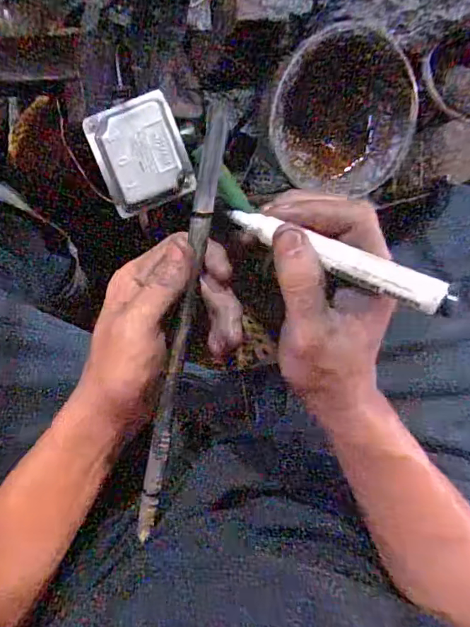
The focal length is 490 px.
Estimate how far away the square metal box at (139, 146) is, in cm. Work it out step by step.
Opposite edges: (121, 103), (162, 204)
Real span ~ 9.1 cm
Span in the image = sqrt((162 - 121)**2 + (204 - 103)**2) = 109 px
Distance = focal length * real span / span in the image = 490 * 9.1 / 109 = 40.9 cm
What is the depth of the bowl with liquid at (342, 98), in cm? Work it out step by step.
Opposite edges: (350, 19), (350, 196)
Real span ~ 14.3 cm
Span in the image = 196 - 19 = 177 px
Distance = focal length * real span / span in the image = 490 * 14.3 / 177 = 39.6 cm
